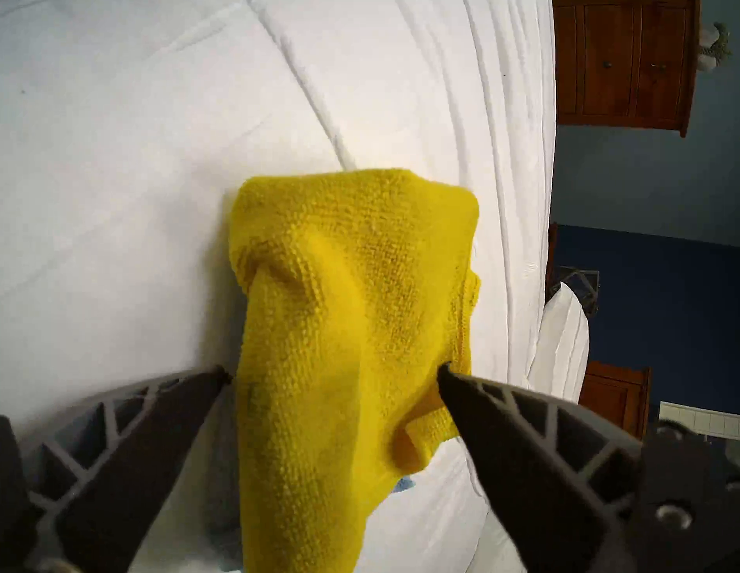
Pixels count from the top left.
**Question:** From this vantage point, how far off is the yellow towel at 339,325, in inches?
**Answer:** Roughly 4.5 in.

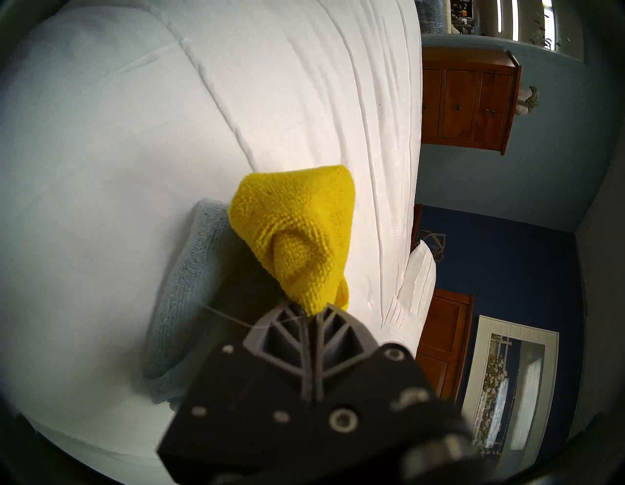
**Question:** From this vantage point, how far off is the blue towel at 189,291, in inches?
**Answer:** Roughly 5.1 in.

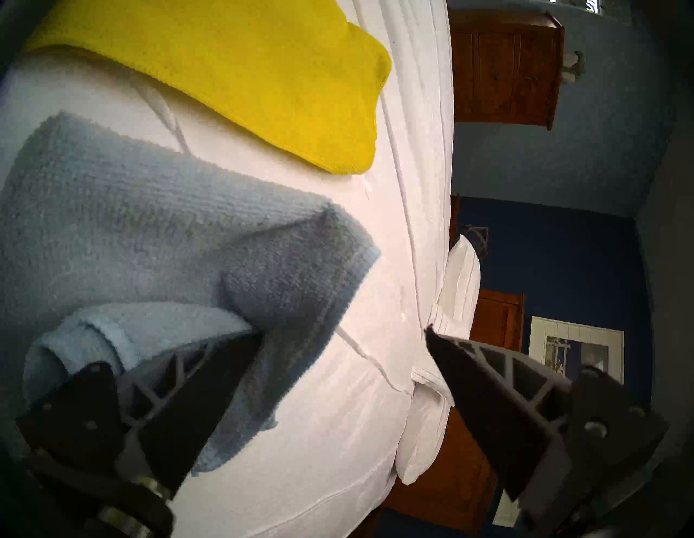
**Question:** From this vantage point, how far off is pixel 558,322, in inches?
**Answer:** Roughly 66.1 in.

